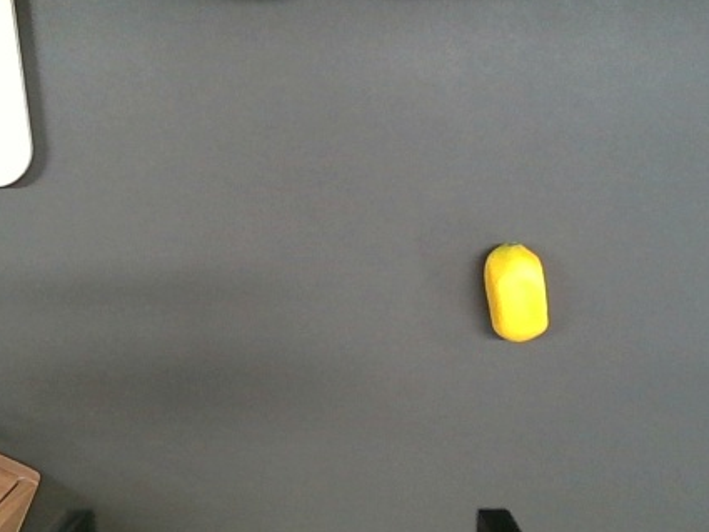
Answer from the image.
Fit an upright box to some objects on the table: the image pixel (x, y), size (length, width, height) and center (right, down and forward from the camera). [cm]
1. yellow block: [514, 281], [7.7, 4.4, 4.5], [12.7, 1.8, 53.0] cm

